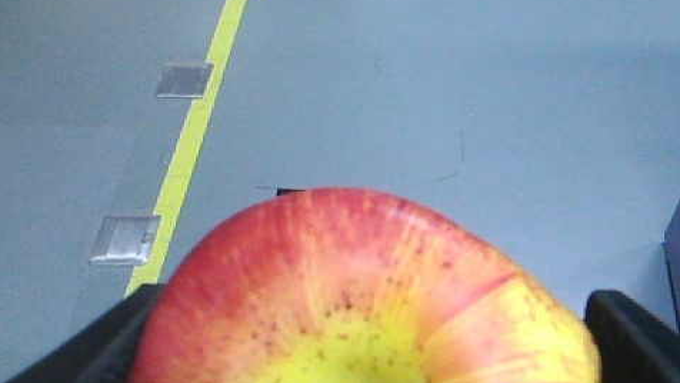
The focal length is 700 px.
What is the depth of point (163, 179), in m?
1.53
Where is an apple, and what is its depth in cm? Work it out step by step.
Position in the image: (349, 363)
Opposite edges: (136, 357), (597, 357)
Apparent span = 597 - 136 = 461 px
Physical span ~ 6.9 cm
Distance = focal length * physical span / apparent span = 700 * 6.9 / 461 = 10.5 cm
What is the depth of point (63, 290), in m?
1.37
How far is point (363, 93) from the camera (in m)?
1.64
